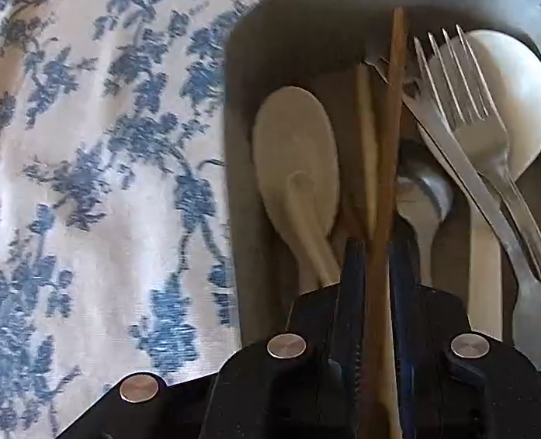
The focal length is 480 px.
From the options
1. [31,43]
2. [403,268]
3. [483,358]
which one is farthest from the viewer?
[31,43]

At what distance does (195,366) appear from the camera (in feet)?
0.59

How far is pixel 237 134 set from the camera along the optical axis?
0.17 metres

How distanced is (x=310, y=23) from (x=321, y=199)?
0.07 metres

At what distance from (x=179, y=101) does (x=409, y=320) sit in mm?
173

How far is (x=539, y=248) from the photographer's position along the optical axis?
148 millimetres

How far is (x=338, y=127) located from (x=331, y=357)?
120mm

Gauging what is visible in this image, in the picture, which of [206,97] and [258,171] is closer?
[258,171]

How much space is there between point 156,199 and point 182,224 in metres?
0.02

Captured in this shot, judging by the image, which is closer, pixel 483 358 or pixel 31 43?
pixel 483 358

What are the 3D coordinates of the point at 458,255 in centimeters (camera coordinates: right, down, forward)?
(6.4, 1.4, 15.5)

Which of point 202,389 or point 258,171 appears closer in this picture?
point 202,389

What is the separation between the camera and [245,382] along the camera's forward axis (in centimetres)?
7.9

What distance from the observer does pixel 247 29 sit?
16.6 centimetres

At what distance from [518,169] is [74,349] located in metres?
0.20

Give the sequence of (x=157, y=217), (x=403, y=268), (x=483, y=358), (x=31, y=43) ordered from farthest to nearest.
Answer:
(x=31, y=43)
(x=157, y=217)
(x=403, y=268)
(x=483, y=358)

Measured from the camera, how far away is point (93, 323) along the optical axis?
0.646ft

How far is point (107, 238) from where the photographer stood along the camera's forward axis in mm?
210

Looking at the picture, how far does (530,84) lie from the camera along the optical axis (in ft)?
0.53

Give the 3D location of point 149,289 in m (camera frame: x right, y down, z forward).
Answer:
(-0.051, 0.030, 0.196)

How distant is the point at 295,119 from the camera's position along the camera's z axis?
7.12 inches

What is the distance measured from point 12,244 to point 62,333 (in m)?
0.06

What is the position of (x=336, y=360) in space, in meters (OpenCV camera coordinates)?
(0.011, 0.026, 0.086)
